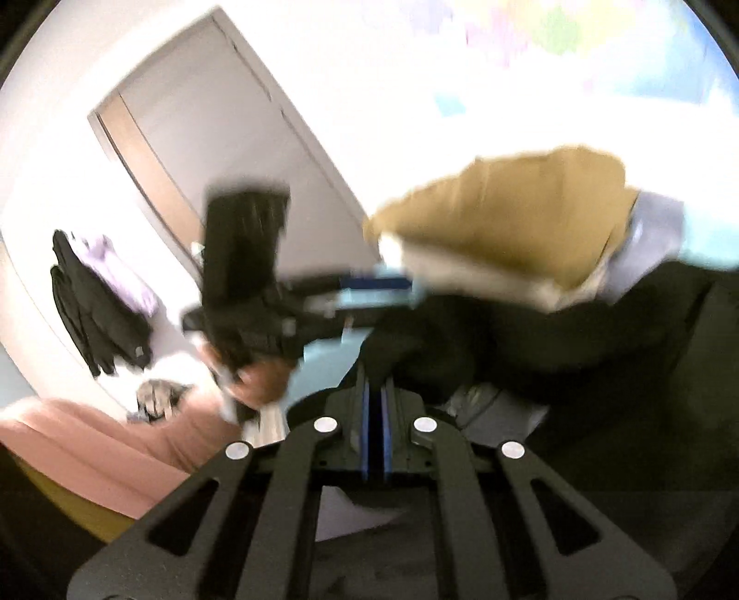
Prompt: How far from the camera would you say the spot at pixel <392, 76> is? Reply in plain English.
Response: The scene depth at the spot at pixel <392, 76> is 46cm.

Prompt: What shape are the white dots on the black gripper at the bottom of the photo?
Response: The white dots are round.

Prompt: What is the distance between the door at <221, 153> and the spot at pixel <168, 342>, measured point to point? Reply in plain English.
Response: The vector from the door at <221, 153> to the spot at pixel <168, 342> has a length of 107cm.

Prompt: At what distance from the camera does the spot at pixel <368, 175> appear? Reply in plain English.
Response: The spot at pixel <368, 175> is at a depth of 104cm.

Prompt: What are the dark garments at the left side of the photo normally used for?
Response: They are normally worn on the body as clothing.

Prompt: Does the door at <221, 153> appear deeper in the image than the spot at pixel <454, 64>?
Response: yes

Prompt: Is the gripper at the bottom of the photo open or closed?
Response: It looks closed.

